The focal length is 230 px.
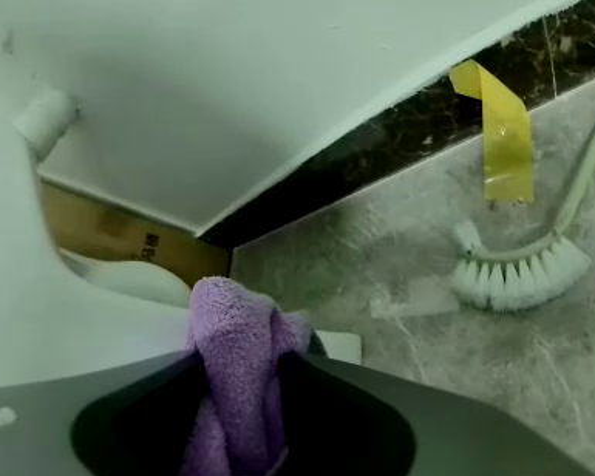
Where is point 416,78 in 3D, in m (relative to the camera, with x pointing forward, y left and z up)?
(0.180, -0.110, 0.138)

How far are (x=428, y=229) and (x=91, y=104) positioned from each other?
401 millimetres

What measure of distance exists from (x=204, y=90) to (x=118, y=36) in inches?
3.77

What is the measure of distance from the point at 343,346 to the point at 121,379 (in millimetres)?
209

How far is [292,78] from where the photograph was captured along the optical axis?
0.19 meters

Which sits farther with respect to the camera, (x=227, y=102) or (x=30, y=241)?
(x=227, y=102)

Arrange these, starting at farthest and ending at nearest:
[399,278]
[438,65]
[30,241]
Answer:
1. [399,278]
2. [438,65]
3. [30,241]

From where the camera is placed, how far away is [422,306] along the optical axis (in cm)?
22.4

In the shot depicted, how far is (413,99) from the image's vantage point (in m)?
0.20

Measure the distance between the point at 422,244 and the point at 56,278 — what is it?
0.29 metres

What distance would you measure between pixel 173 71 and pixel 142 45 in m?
0.04

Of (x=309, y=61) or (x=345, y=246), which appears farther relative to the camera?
(x=345, y=246)

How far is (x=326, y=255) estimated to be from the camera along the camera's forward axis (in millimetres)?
342

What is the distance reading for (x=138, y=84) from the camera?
0.572 ft

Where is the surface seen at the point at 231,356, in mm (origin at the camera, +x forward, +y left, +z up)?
(82, 24, -46)

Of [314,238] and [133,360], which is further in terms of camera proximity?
[314,238]

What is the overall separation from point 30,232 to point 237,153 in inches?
9.63

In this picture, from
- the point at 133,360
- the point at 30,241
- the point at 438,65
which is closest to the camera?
the point at 30,241

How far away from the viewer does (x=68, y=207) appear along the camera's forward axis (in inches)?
13.07

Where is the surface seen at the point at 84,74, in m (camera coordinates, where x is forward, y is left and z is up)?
(0.148, 0.207, 0.172)

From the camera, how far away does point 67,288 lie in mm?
68

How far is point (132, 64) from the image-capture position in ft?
0.50

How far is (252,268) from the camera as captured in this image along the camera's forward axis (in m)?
0.48
